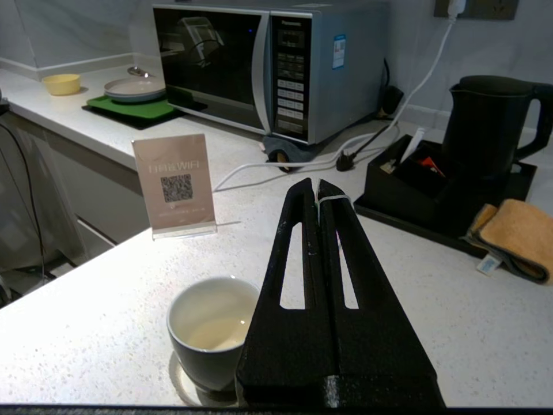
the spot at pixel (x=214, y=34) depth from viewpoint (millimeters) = 831
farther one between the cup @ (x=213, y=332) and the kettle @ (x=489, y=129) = kettle
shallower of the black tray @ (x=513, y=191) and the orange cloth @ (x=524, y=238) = orange cloth
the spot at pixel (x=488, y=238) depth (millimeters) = 529
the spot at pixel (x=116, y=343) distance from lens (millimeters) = 421
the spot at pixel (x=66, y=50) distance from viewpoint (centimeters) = 142
